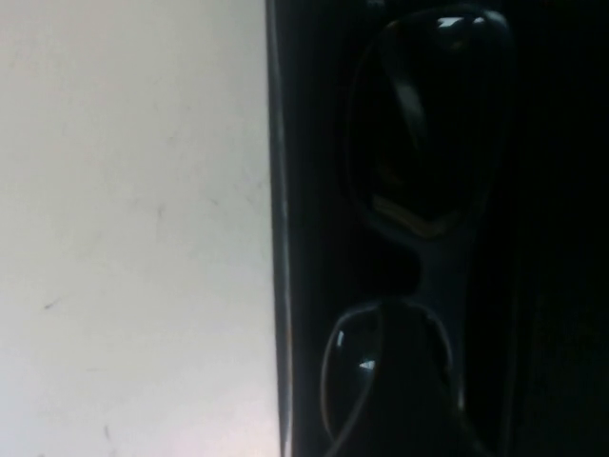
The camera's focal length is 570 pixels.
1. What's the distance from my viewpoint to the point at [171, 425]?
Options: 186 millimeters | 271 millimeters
186 millimeters
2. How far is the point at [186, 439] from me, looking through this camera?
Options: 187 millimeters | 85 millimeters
187 millimeters
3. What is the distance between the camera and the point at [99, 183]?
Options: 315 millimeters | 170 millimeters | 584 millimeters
170 millimeters
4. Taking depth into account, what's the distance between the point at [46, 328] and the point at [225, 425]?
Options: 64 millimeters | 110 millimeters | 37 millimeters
64 millimeters
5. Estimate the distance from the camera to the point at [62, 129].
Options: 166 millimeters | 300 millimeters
166 millimeters
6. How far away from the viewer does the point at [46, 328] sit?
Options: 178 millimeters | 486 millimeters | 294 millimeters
178 millimeters
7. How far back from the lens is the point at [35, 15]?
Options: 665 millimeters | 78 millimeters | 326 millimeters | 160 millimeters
160 millimeters
